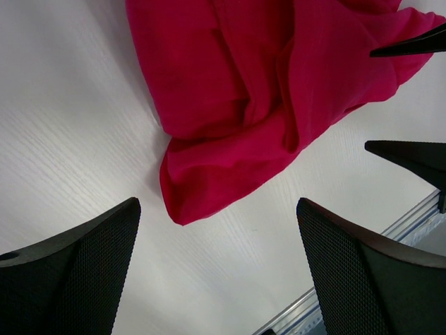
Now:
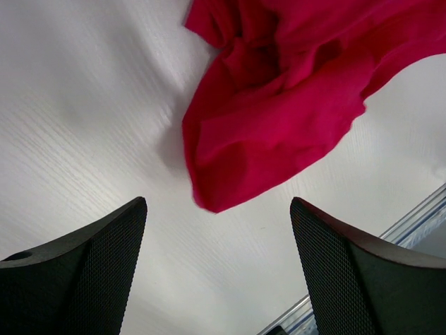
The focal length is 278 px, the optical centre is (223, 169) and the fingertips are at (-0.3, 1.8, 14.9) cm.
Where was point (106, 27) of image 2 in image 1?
[111, 36]
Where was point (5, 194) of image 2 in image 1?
[12, 188]
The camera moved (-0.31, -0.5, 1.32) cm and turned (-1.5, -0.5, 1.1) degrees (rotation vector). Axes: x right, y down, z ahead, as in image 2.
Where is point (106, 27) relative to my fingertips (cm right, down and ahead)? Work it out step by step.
In image 1: (111, 36)
Lens distortion: small
Without the rotation = (111, 36) rotated by (1.5, 0.5, -1.1) degrees = (110, 30)
Disparity in x = 110 - 106 = 4 px, too small to triangulate
Depth ≈ 16.3 cm
Right of the camera ≈ -7.0 cm
Down from the camera ≈ -8.5 cm
From the fingertips = (right, down, depth) - fingertips = (-7.0, -8.5, 16.3) - (-0.3, 1.8, 14.9) = (-6.7, -10.3, 1.4) cm
Between the fingers? no
